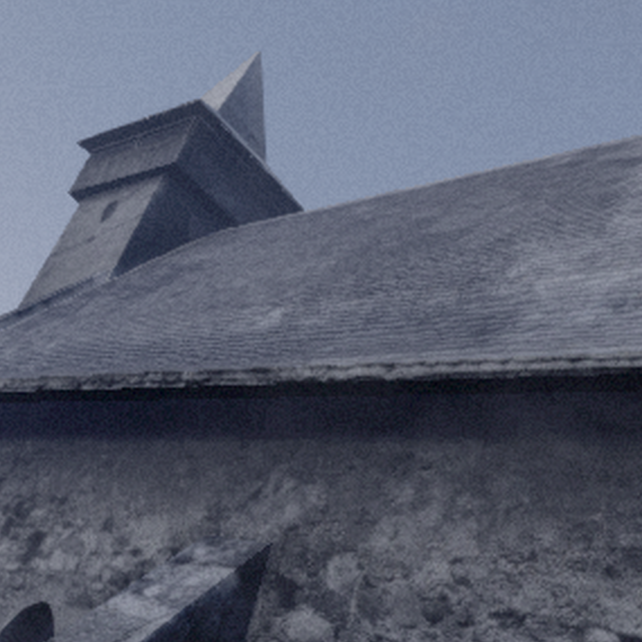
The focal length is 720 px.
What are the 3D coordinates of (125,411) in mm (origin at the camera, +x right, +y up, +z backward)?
(-1938, -845, -7510)

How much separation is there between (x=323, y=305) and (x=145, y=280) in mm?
6316

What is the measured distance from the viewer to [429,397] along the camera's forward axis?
17.6 feet

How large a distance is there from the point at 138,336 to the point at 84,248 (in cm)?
775

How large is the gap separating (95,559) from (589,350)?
4561 millimetres

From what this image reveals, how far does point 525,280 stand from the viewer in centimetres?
631

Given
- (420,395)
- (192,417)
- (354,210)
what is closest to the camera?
(420,395)

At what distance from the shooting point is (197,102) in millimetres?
15772

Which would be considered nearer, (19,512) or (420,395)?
(420,395)

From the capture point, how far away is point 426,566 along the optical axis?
4745 millimetres

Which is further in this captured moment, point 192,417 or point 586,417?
point 192,417

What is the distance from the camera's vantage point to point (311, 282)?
8832mm

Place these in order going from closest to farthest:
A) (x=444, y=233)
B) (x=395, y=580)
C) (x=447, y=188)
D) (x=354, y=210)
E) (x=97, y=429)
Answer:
(x=395, y=580) → (x=97, y=429) → (x=444, y=233) → (x=447, y=188) → (x=354, y=210)

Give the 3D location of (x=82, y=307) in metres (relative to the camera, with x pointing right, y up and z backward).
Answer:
(-4.03, 0.30, -12.55)

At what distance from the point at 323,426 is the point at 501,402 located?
1.49 m

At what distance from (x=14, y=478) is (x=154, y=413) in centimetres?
196

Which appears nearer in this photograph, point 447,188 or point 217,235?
point 447,188

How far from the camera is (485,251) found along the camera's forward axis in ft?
25.0

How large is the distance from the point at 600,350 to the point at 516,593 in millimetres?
1464

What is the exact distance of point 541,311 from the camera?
550 centimetres

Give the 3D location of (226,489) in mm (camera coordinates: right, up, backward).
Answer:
(-745, -1310, -6118)

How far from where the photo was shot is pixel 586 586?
162 inches

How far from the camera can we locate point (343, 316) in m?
7.09
